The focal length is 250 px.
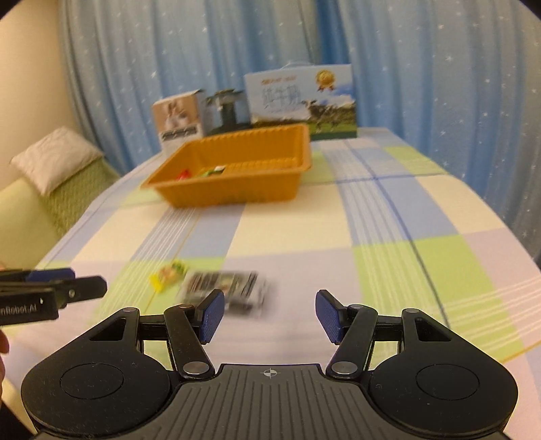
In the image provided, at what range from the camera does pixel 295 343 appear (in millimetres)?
192

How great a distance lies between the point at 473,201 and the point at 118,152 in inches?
65.45

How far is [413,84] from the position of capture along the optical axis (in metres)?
0.609

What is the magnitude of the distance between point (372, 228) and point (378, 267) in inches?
2.78

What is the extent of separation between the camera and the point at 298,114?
0.601 meters

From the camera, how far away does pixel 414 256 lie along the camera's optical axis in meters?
0.246

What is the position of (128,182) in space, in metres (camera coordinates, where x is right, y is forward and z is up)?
(-0.391, 0.610, 0.143)

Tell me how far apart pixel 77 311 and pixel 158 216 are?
221 mm

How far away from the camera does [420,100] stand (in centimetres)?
63.0

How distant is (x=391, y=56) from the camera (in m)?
0.588

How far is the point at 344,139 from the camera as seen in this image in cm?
61.1

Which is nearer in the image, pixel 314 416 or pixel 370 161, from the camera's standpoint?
pixel 314 416

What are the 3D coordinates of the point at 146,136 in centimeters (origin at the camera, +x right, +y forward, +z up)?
(-67.4, 119.1, 53.2)

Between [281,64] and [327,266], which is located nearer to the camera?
[327,266]

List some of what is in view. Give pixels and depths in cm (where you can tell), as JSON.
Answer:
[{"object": "dark packet", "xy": [225, 291]}, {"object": "tray", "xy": [230, 193], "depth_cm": 38.0}, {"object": "candy", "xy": [169, 274], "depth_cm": 26.8}]

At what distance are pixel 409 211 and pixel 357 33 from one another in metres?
0.646

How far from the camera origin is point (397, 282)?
224 millimetres

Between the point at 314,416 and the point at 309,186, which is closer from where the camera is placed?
the point at 314,416
